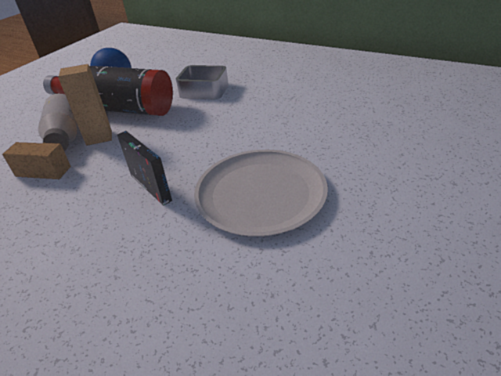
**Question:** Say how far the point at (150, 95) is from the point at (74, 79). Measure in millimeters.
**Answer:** roughly 99 mm

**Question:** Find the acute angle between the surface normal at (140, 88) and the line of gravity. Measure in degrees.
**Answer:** roughly 53 deg

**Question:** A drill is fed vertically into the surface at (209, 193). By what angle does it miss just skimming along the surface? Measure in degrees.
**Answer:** roughly 73 deg

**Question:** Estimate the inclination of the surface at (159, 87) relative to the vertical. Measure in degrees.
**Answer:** roughly 0 deg

